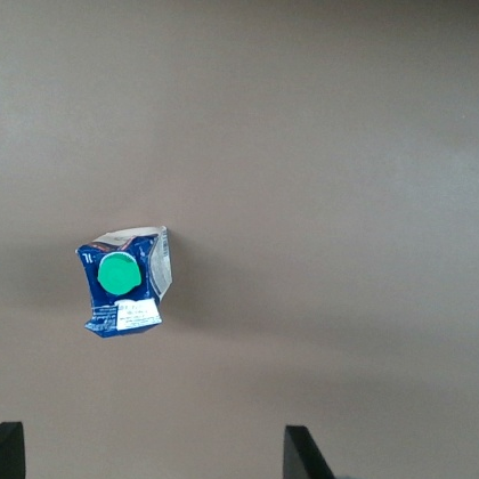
Q: Give me the side offset to the green cap, measured from the fingertips. No need to be exact. Answer in a sentence.
A: The sideways correction needed to align the end effector with the green cap is 4 centimeters to the left.
Q: Looking at the wrist camera feed, what's the up/down separation between the green cap and the gripper's pointing line? No need to be exact. Answer in a sentence.
A: For the arm to point straight at the green cap, its up/down shift in the gripper's own frame is 4 centimeters up.
Q: Along the line the hand is pointing, how far ahead of the fingertips does the green cap lie? No need to be exact. Answer in a sentence.
A: The forward distance from the fingertips along the gripper's pointing direction to the green cap is 19 centimeters.
